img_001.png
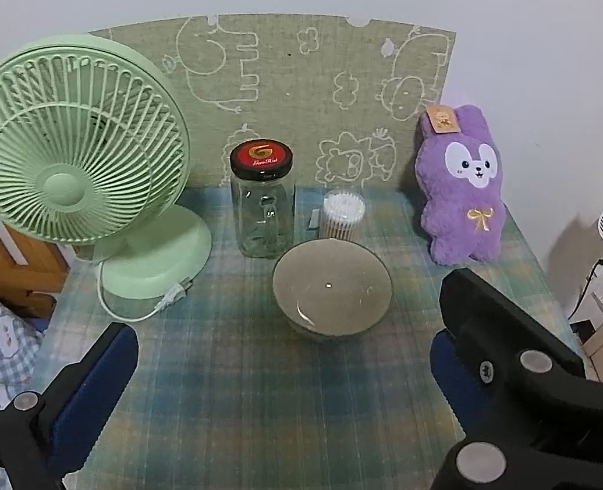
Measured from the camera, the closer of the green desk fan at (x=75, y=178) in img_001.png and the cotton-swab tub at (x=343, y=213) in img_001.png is the green desk fan.
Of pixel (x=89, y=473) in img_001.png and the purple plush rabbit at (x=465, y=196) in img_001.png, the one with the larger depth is the purple plush rabbit at (x=465, y=196) in img_001.png.
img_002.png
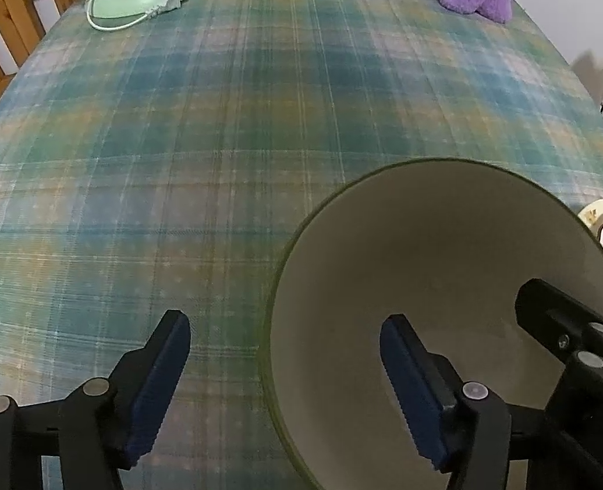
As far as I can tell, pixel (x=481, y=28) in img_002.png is 35 cm from the camera.
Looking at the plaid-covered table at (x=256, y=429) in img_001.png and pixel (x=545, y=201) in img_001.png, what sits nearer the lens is the plaid-covered table at (x=256, y=429) in img_001.png.
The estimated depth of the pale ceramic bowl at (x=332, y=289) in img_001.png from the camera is 40 cm.
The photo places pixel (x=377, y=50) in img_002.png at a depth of 30 cm.
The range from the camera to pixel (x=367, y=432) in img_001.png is 32 cm.
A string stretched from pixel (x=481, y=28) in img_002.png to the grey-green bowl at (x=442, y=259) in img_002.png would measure 40 cm.
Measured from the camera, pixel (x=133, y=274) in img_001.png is 41 cm away.
